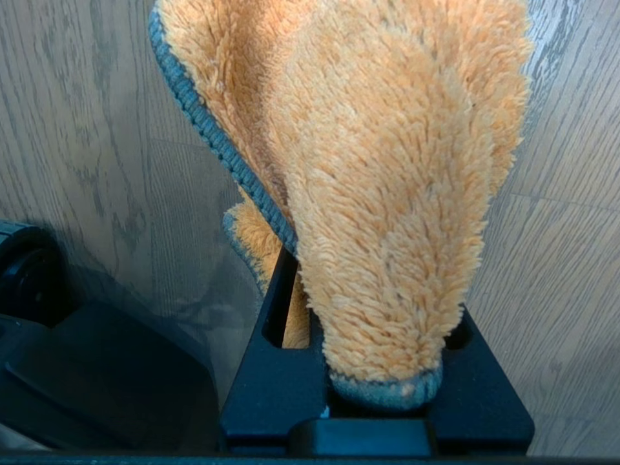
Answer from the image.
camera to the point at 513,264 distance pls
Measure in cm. Looks like 42.5 cm.
